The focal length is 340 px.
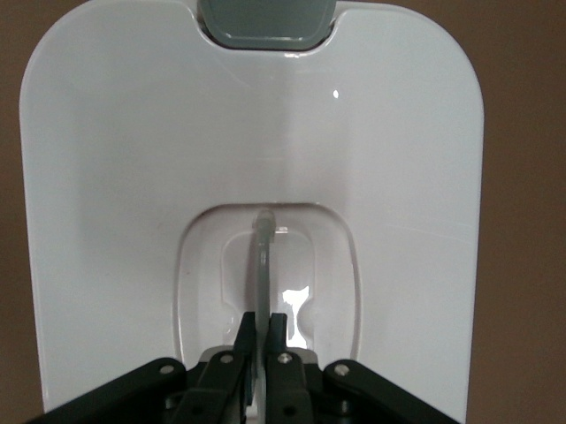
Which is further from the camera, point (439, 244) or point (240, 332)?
point (439, 244)

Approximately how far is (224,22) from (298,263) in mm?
122

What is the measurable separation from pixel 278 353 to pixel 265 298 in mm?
37

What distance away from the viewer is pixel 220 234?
0.175 m

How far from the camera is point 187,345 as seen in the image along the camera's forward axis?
0.181 metres

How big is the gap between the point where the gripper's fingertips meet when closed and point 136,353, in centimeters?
6.9

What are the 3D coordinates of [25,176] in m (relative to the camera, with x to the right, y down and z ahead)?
(-0.123, -0.019, 0.160)

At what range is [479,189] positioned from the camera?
0.598 feet

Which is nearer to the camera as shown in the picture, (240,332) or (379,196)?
(240,332)

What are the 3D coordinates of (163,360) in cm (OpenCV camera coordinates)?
(-4.1, 4.9, 11.4)

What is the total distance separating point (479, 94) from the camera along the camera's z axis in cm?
17.6

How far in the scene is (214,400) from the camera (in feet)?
0.294

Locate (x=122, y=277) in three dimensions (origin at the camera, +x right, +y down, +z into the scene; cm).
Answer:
(-8.3, 3.2, 17.4)

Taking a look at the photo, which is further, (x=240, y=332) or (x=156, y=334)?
(x=156, y=334)

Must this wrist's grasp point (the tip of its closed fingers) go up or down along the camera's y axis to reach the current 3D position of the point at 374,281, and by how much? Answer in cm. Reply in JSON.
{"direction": "up", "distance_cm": 2.7}

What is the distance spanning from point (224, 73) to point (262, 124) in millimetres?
30

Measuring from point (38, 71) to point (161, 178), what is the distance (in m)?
0.072

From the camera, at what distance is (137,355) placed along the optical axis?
0.178m

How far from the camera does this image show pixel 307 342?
18.5 cm

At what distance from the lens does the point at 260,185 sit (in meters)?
0.172

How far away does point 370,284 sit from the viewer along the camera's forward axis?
7.21 inches

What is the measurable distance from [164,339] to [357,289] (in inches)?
4.17

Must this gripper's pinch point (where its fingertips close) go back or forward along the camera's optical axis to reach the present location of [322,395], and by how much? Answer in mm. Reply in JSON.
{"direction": "back", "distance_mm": 57}

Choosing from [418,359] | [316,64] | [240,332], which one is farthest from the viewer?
[418,359]

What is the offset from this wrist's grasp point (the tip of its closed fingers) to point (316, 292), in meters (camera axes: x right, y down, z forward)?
(0.026, -0.021, 0.018)

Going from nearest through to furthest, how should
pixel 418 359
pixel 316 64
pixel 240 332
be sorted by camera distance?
pixel 240 332 < pixel 316 64 < pixel 418 359

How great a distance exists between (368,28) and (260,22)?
0.173 feet
